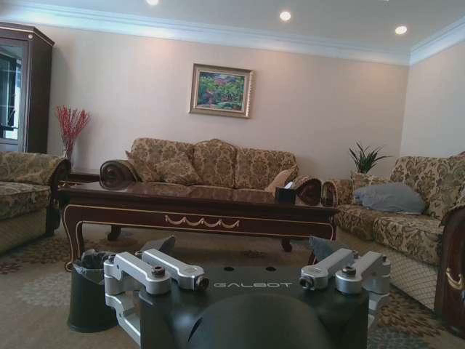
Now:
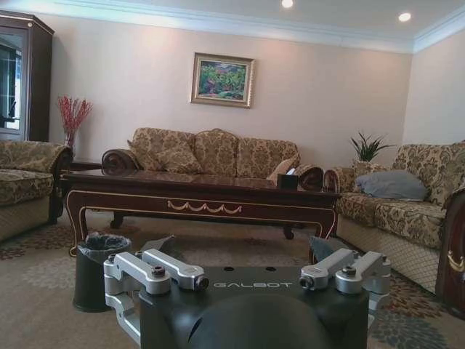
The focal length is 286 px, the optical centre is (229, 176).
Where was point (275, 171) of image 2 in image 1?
[274, 182]
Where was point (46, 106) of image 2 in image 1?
[45, 116]
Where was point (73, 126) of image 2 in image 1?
[72, 137]
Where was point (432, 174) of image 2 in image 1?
[430, 187]
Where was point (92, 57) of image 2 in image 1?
[92, 68]
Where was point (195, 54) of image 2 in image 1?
[194, 65]
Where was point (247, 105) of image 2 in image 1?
[245, 115]
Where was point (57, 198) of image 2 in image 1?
[54, 210]
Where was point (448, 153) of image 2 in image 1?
[445, 166]
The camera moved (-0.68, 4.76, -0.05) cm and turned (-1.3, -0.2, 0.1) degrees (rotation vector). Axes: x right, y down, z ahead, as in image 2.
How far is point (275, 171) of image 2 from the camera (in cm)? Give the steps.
Match in image 1: (274, 182)
Lens distortion: small
With the camera's turn undone = (274, 182) rotated by (1.3, 0.2, -0.1) degrees = (275, 175)
Disparity in y = 175 - 171 = 4 px, too small to triangulate
Estimated depth ≈ 323.7 cm
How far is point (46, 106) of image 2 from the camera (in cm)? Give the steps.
Match in image 1: (45, 116)
Lens distortion: small
With the camera's turn undone = (45, 116) rotated by (1.3, 0.2, -0.1) degrees = (45, 110)
Disparity in y = 110 - 106 = 4 px, too small to triangulate
Estimated depth ≈ 355.9 cm
